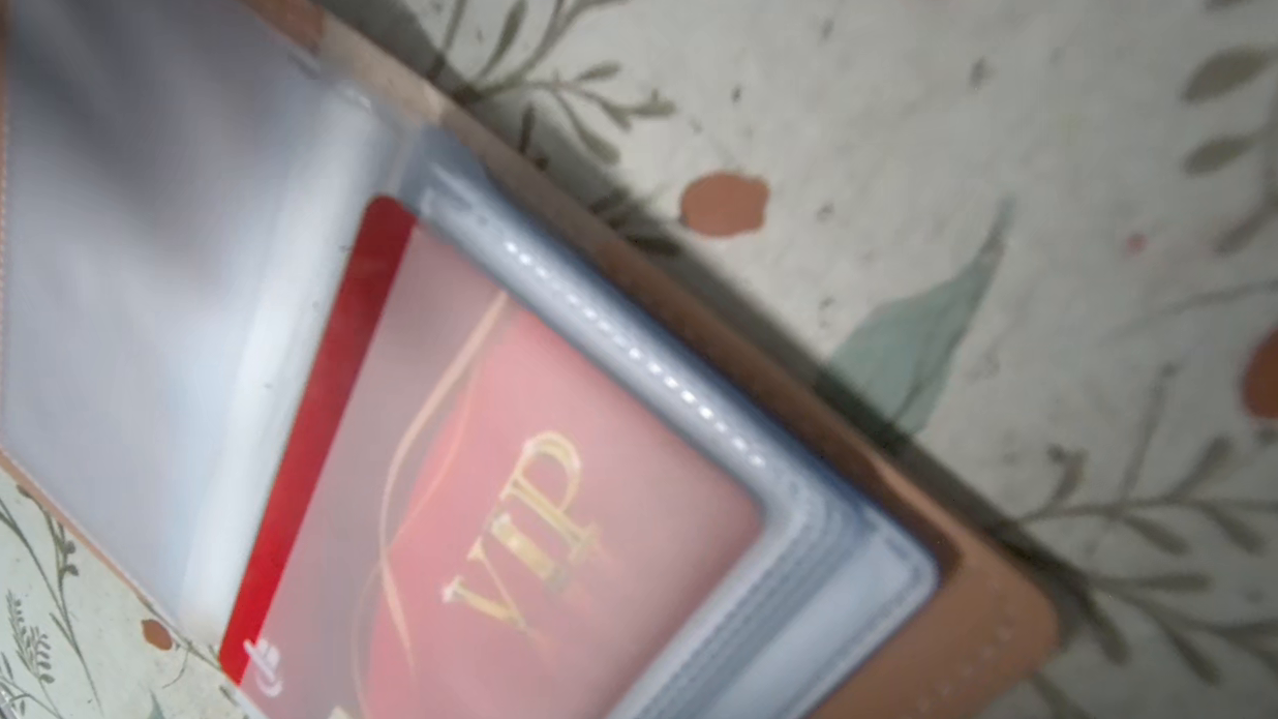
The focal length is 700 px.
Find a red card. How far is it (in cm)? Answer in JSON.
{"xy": [497, 535], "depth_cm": 8.4}
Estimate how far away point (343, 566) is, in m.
0.097
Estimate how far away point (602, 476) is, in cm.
7.6
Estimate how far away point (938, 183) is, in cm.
6.3
